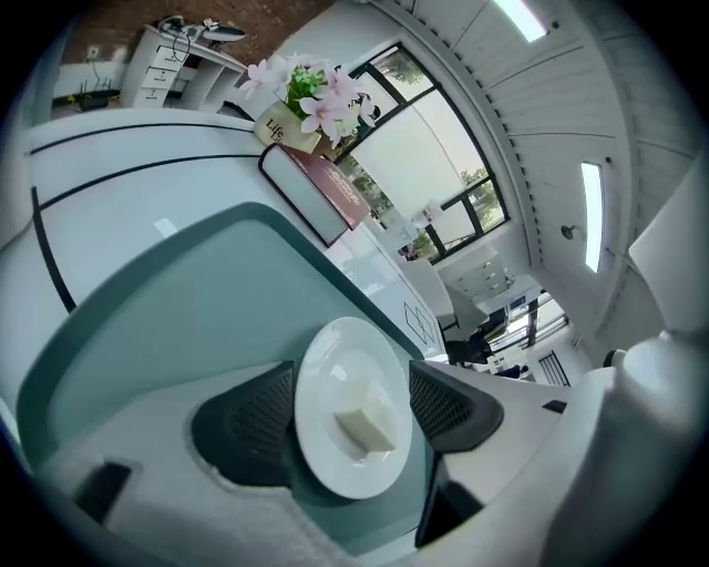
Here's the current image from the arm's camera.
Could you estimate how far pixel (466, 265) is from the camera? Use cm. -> Around 256.8 cm.
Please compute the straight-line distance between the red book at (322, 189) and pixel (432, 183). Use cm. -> They're about 302.5 cm apart.
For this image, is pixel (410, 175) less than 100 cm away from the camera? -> no
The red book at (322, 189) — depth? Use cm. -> Estimated at 20.3 cm.
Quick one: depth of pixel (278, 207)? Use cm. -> That's 18.9 cm.
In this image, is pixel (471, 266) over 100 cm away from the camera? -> yes
